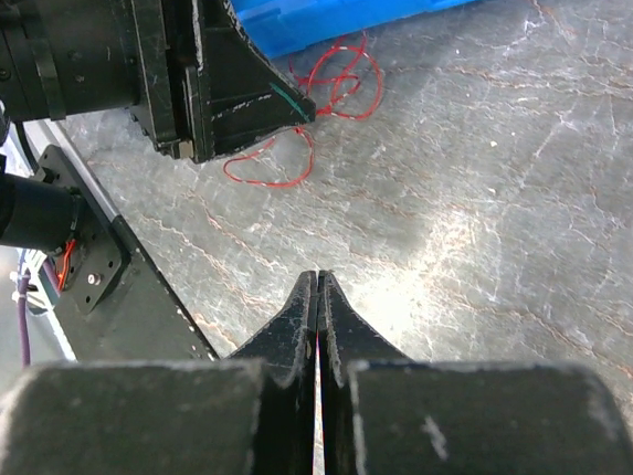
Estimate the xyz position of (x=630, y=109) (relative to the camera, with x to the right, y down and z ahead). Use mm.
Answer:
(149, -61, 200)

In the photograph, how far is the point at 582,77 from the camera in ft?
0.699

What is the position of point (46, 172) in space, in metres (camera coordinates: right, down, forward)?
(-0.274, -0.066, 0.439)

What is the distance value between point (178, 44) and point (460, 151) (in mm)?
155

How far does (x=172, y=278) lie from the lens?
0.341 metres

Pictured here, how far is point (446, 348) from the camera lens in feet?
0.742

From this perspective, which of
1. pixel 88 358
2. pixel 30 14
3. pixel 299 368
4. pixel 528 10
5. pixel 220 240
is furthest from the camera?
pixel 88 358

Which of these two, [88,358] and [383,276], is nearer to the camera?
[383,276]

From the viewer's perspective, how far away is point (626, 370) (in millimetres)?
186

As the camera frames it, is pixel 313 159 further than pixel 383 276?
Yes

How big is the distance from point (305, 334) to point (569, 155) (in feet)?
0.605

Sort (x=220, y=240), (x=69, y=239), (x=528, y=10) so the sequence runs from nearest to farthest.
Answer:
(x=528, y=10) < (x=220, y=240) < (x=69, y=239)

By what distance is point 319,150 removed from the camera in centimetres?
28.8

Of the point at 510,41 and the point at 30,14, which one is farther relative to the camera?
the point at 510,41

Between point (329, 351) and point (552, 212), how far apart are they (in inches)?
6.85

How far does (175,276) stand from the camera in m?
0.340

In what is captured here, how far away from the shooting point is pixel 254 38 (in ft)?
0.909

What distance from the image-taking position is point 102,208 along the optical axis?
0.405m

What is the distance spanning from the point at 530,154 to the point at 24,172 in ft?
1.691

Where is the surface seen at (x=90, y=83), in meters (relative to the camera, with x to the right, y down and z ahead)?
(-0.097, -0.066, 0.184)

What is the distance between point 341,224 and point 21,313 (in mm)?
360

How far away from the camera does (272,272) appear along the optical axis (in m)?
0.292

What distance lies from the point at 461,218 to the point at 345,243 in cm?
7.1
